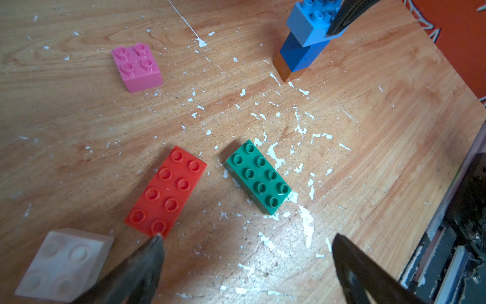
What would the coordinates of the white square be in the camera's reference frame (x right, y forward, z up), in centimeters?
(-11.3, 10.6, -7.1)
